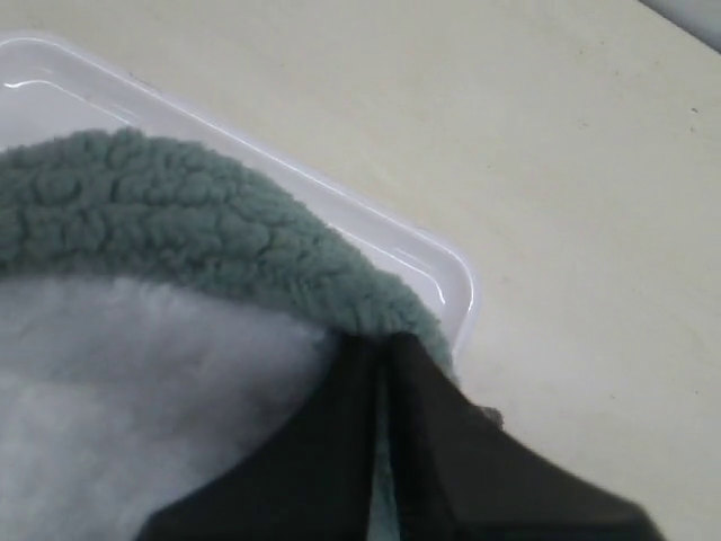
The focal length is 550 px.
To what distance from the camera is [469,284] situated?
0.30 meters

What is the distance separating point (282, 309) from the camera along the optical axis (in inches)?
4.91

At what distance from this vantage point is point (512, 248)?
12.07 inches

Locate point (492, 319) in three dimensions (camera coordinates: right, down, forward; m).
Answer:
(0.072, 0.039, 0.302)

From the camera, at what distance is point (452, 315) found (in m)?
0.29

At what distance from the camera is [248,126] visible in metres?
0.28

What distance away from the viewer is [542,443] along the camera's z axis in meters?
0.30

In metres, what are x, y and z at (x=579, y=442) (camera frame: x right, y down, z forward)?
(0.122, 0.107, 0.310)

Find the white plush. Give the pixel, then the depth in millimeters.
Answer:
(136, 384), 121 millimeters

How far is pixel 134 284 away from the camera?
0.399 feet

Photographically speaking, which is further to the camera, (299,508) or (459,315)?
(459,315)

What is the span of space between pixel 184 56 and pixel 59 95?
0.06 meters

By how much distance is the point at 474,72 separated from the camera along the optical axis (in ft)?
1.00

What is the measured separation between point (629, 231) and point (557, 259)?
0.05 meters

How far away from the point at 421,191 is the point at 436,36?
0.277 ft

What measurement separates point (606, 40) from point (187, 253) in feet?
0.99

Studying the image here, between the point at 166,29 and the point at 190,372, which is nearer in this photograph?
the point at 190,372

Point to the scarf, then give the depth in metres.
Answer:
[169,225], 0.119 metres

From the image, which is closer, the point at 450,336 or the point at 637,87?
the point at 450,336
